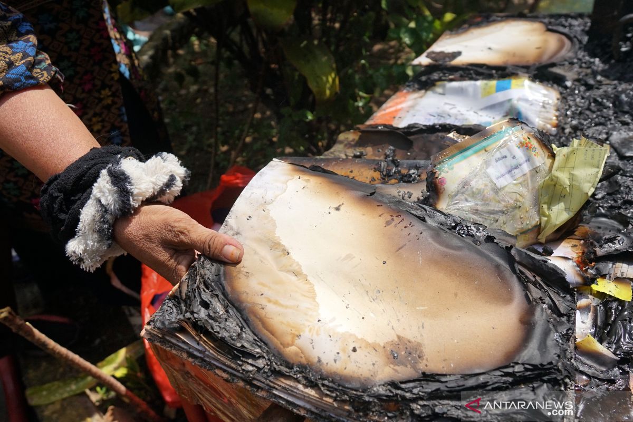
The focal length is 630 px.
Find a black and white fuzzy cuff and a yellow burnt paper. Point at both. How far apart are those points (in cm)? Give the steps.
Black and white fuzzy cuff: pixel (106, 201), depth ≈ 53.2 cm
Yellow burnt paper: pixel (569, 182), depth ≈ 57.0 cm
Difference in the image plane ≈ 40.5 cm
Depth difference = 57.0 - 53.2 = 3.8 cm
Distance = sqrt(difference in the image plane^2 + depth difference^2) = sqrt(40.5^2 + 3.8^2) = 40.7 cm
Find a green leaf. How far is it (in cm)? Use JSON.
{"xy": [83, 381], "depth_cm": 81.5}
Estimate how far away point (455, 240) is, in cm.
52.0
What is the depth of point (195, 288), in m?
0.50
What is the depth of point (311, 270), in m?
0.51
